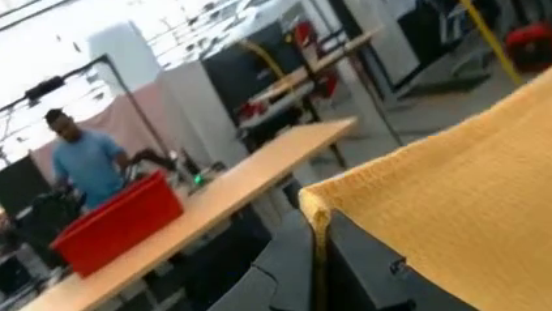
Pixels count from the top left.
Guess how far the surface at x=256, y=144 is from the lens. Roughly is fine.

3.0 m.

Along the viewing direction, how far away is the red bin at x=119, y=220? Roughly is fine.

1.9 m.

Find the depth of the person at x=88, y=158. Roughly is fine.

3.0 m.

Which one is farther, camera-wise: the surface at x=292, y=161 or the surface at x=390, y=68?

The surface at x=390, y=68.

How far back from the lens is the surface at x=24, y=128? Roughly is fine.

3.0 m.

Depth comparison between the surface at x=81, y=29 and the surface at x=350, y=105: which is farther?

The surface at x=350, y=105.

